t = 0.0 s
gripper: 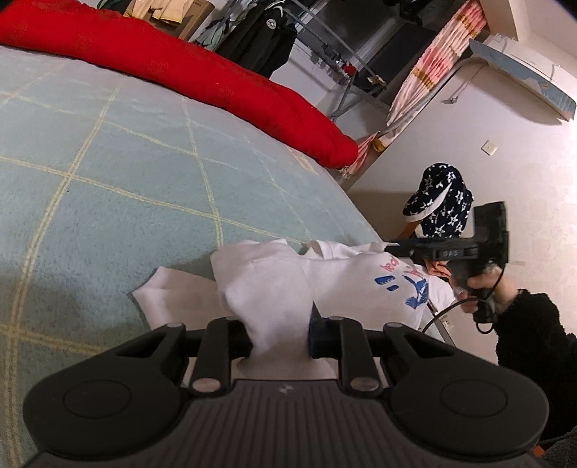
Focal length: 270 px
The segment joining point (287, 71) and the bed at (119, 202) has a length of 2.564 metres.
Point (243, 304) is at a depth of 0.112 metres.
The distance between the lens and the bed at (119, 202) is 0.193 metres.
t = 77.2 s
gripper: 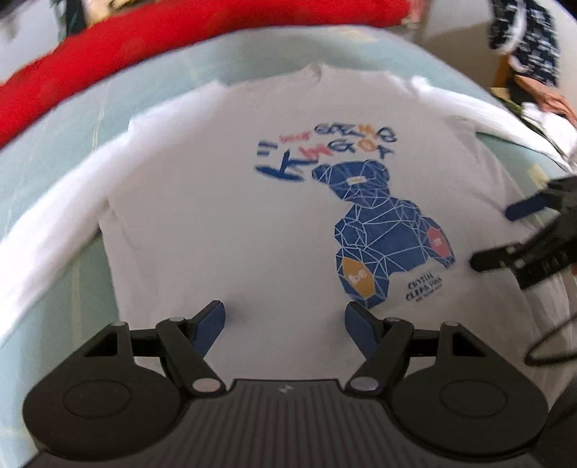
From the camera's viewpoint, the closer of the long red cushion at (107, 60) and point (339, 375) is point (339, 375).
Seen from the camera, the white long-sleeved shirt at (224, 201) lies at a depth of 0.199 metres.
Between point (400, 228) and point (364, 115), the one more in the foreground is point (400, 228).
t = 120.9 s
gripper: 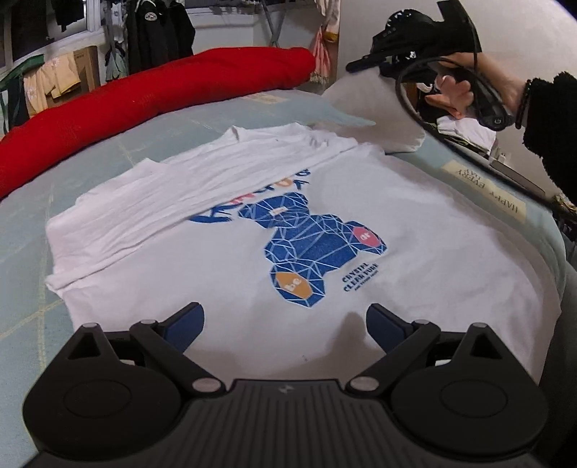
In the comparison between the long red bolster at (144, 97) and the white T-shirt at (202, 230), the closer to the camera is the white T-shirt.
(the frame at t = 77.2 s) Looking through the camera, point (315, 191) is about 0.210 metres away.
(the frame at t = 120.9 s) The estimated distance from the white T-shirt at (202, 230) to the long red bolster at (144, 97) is 0.483 metres.
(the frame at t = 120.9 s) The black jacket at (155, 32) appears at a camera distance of 0.902 metres.
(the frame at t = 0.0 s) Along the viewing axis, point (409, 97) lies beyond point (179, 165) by 1.353 metres.
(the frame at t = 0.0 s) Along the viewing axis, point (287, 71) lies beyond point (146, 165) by 1.930 metres.
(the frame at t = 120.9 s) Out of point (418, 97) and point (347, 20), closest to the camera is point (418, 97).
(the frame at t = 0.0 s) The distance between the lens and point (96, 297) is 0.129 metres.
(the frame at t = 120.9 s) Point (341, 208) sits 0.249 metres from the camera.
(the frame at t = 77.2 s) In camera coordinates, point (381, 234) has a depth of 0.192 metres.
